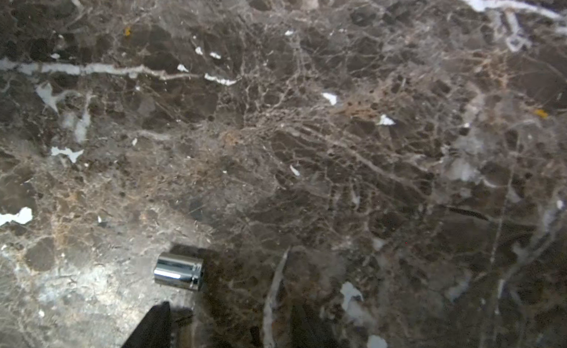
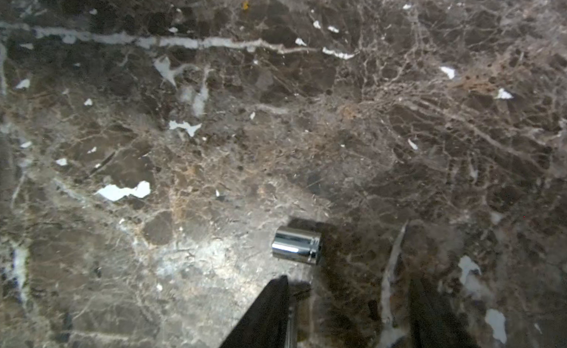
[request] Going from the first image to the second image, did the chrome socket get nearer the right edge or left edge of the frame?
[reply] Right edge.
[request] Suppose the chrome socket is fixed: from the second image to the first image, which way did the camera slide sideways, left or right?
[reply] Right.
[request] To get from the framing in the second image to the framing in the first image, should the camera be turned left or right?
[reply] Right.
